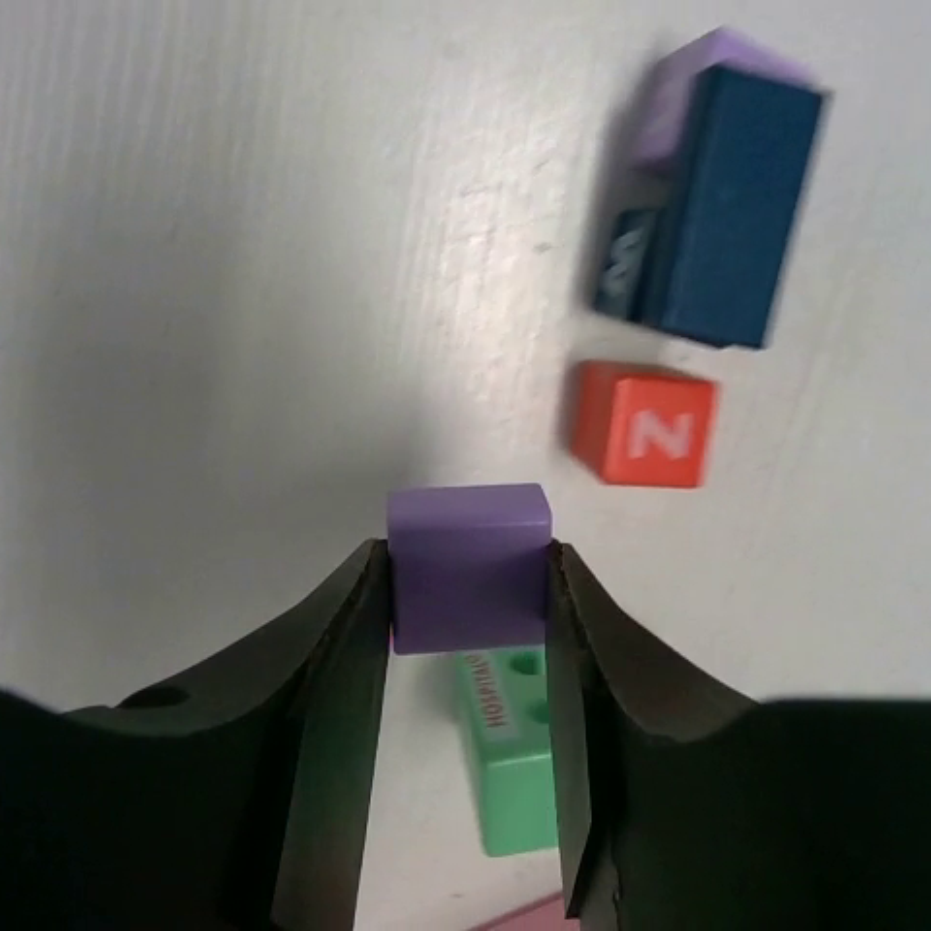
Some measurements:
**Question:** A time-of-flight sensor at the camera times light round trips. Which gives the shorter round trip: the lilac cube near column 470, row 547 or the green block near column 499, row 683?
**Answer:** The lilac cube

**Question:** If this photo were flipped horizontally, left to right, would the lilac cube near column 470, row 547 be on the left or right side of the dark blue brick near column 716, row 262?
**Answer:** Right

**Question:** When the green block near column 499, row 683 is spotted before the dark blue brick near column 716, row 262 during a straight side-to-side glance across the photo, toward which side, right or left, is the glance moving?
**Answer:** Right

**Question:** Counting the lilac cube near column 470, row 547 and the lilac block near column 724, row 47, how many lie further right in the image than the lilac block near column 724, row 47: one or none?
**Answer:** None

